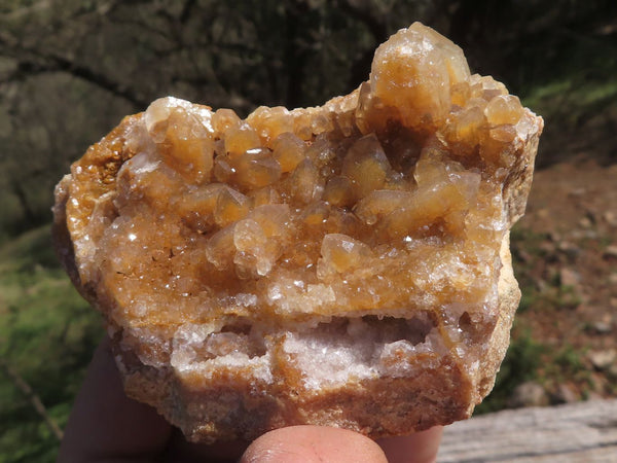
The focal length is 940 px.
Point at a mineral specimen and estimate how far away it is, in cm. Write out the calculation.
Position in the image: (310, 249)
Edge pixels: (87, 298), (523, 200)
Size in the image = sqrt((523 - 87)**2 + (298 - 200)**2) = 447 px
Actual size ~ 6.5 cm
Depth = focal length * actual size / size in the image = 940 * 6.5 / 447 = 13.7 cm
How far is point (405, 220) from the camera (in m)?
0.133
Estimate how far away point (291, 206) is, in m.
0.140
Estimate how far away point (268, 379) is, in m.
0.132
